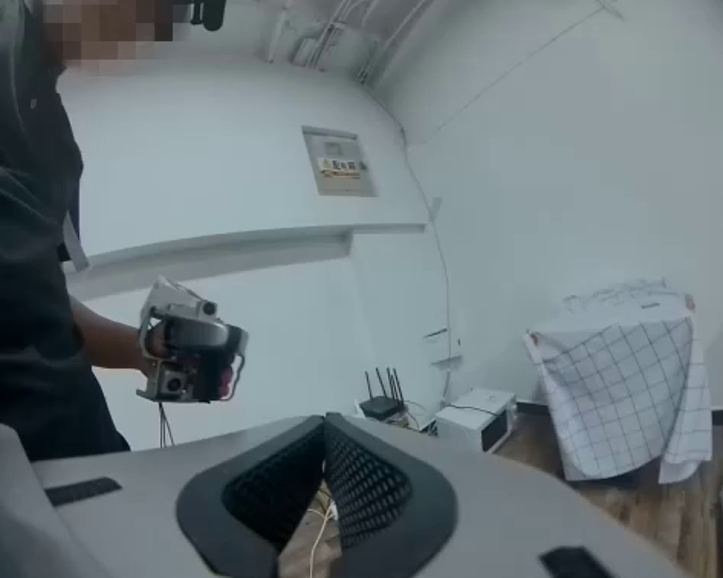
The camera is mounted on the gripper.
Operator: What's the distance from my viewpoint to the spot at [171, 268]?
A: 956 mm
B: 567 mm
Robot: A: 956 mm
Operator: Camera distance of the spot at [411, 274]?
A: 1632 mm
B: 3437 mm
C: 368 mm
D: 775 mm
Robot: A: 1632 mm
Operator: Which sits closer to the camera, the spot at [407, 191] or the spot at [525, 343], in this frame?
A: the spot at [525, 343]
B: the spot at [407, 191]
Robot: A: the spot at [525, 343]
